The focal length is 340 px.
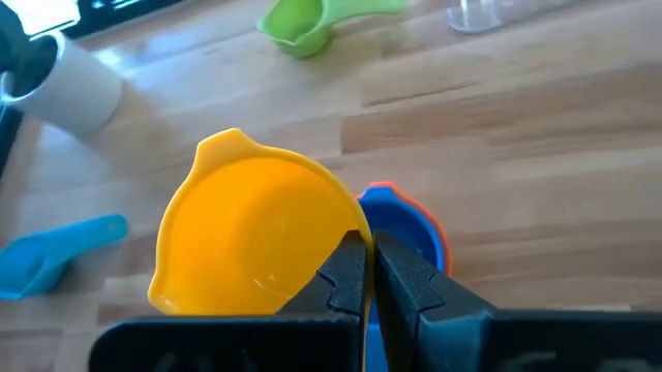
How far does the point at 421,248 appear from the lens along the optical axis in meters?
0.201

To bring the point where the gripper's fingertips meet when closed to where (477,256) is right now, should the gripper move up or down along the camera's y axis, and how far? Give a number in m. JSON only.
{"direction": "down", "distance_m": 0.031}

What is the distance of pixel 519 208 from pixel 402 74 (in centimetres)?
15.2

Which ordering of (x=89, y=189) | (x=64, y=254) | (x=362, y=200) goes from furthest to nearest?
(x=89, y=189) > (x=64, y=254) > (x=362, y=200)

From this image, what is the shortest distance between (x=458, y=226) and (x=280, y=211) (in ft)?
0.530

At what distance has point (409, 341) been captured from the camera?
0.218 ft

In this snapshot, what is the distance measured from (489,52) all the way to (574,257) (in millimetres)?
177

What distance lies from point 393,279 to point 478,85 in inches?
9.90

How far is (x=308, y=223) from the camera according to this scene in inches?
5.01

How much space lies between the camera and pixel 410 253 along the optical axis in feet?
0.282

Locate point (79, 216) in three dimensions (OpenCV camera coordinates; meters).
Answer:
(-0.289, 0.033, 0.372)

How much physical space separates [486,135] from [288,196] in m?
0.196

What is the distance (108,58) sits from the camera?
18.13 inches

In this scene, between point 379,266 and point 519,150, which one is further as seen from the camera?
point 519,150

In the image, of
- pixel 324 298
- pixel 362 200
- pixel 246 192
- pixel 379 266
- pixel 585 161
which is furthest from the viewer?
pixel 585 161

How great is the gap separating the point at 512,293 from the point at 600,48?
0.203 m

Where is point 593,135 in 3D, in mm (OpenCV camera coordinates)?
(183, -36, 238)

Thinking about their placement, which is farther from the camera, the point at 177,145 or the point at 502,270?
the point at 177,145

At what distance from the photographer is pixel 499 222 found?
0.238 m

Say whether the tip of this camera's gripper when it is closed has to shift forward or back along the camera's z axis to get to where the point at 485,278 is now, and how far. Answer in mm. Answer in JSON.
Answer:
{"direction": "forward", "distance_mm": 120}

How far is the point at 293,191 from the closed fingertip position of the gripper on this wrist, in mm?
37

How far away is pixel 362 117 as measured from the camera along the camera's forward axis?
0.302 m

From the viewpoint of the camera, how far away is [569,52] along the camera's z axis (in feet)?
0.867

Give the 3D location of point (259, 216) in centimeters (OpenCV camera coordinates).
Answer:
(-3.0, 1.2, 13.0)

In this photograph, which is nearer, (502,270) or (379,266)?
(379,266)

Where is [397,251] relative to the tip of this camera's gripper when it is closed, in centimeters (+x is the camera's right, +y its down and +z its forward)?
(0.5, -0.2, -2.2)

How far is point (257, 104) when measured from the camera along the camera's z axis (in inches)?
13.65
